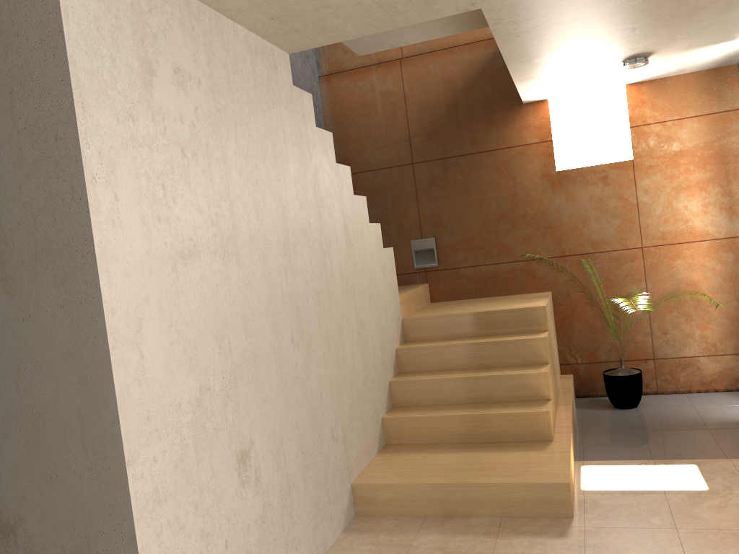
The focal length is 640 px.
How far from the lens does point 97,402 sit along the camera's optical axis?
189 cm

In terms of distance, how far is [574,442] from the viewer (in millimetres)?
4158

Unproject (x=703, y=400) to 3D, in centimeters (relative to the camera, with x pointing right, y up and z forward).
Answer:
(257, -95, 492)

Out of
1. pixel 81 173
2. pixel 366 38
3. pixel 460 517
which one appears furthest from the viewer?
pixel 366 38

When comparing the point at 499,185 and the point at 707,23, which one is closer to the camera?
the point at 707,23

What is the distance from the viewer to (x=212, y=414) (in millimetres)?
2319

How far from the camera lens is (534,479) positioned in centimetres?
325

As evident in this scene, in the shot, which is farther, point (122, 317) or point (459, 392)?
point (459, 392)

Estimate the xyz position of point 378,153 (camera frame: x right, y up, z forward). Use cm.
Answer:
(8, 112, 580)

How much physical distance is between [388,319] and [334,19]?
217cm

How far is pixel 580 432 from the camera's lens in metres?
4.53

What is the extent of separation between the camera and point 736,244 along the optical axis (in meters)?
4.97

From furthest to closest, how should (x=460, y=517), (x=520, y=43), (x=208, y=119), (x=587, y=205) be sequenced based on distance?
(x=587, y=205)
(x=520, y=43)
(x=460, y=517)
(x=208, y=119)

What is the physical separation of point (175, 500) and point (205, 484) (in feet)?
0.56

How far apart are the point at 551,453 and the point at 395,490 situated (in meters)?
0.91

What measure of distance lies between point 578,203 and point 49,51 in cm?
437

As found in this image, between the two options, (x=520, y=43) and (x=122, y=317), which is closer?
(x=122, y=317)

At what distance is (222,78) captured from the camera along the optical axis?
2646 mm

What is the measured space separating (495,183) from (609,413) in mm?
2086

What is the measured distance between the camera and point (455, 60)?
552 cm

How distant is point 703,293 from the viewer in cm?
507

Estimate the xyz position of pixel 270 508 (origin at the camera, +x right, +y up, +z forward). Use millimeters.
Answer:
(-408, -957, 2649)

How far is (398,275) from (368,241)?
1.62m
